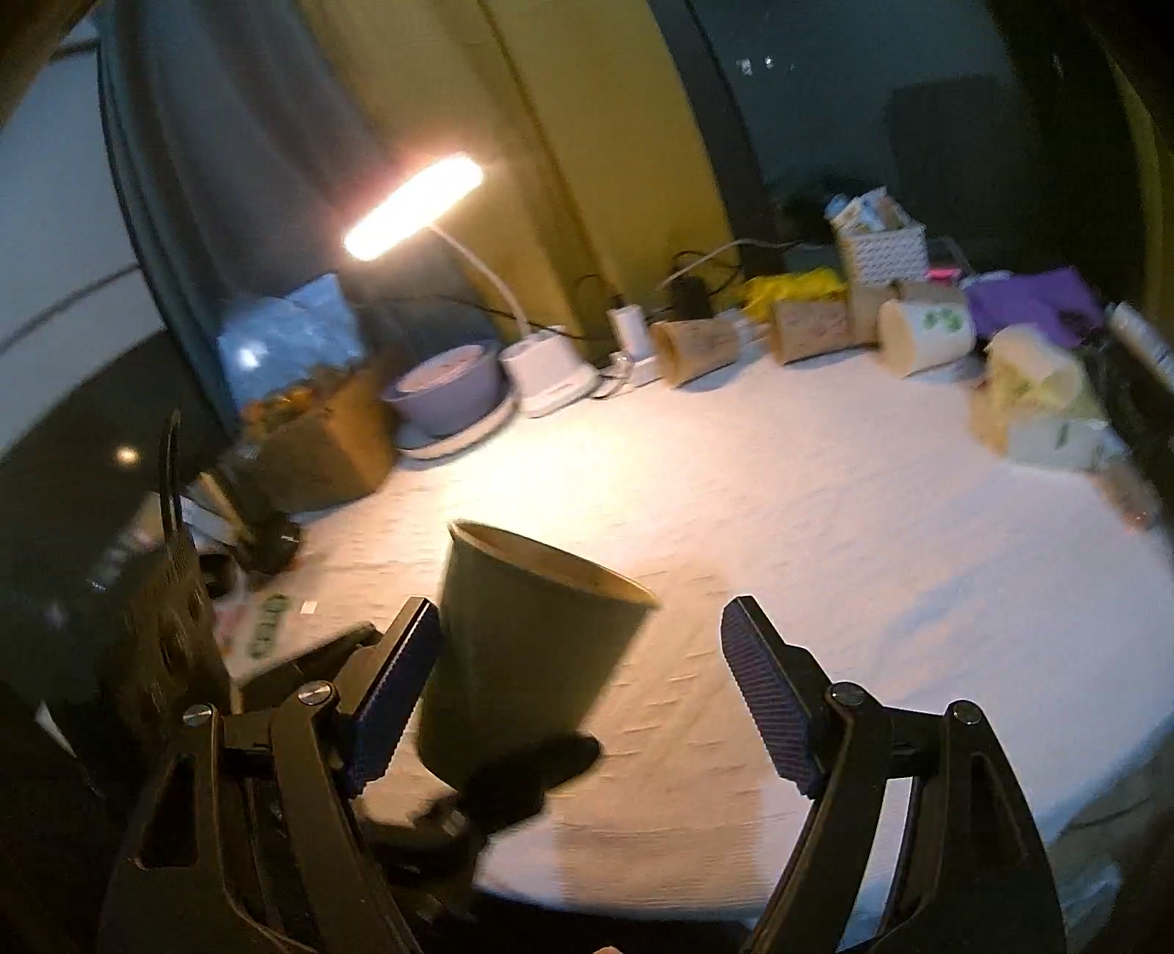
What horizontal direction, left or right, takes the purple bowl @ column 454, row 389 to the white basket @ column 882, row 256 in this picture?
right
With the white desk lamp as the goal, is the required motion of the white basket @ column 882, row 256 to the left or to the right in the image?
left
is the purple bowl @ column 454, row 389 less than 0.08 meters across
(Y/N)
N
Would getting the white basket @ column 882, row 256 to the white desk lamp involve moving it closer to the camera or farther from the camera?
farther
